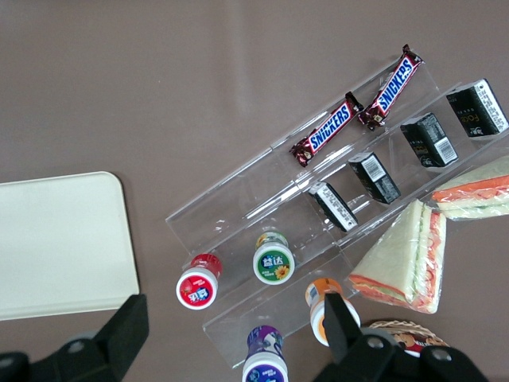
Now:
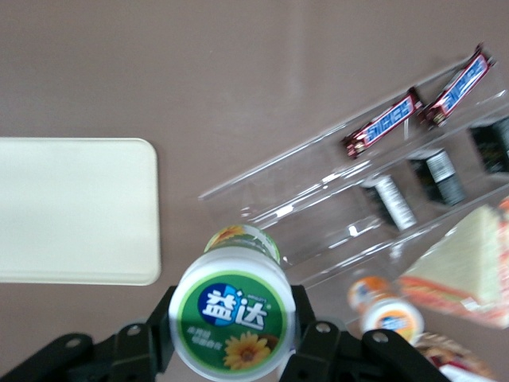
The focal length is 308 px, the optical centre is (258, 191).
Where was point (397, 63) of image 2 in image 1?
[334, 70]
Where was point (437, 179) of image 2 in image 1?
[373, 179]
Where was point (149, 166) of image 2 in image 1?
[116, 196]
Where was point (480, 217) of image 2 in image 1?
[411, 212]
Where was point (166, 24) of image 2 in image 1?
[114, 61]
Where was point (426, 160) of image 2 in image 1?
[361, 163]
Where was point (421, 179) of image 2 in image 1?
[362, 180]
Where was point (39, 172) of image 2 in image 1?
[14, 213]
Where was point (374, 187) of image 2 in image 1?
[316, 194]
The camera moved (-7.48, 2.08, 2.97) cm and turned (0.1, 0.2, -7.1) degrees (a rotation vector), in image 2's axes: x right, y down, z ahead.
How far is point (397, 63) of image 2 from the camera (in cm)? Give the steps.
Match in image 1: (334, 70)
Lens distortion: small
Without the rotation = (334, 70) rotated by (-0.1, -0.2, 7.1) degrees = (347, 81)
Parallax in x = 347 - 397 = -50 px
Pixels from centre = 347 - 258 = 89 px
Depth = (focal length × move right - pixels from centre × move ahead) / parallax = (308 × (-7.48) - 89 × 2.97) / (-50) = (-2303.84 - 264.33) / (-50) = -2568.17 / (-50) = 51.4 cm
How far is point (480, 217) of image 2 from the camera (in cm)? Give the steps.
Match in image 1: (411, 212)
Lens distortion: small
Without the rotation = (411, 212) rotated by (-0.1, -0.2, 7.1) degrees = (406, 231)
Parallax in x = 406 - 480 = -74 px
Pixels from centre = 406 - 258 = 148 px
Depth = (focal length × move right - pixels from centre × move ahead) / parallax = (308 × (-7.48) - 148 × 2.97) / (-74) = (-2303.84 - 439.56) / (-74) = -2743.4 / (-74) = 37.1 cm
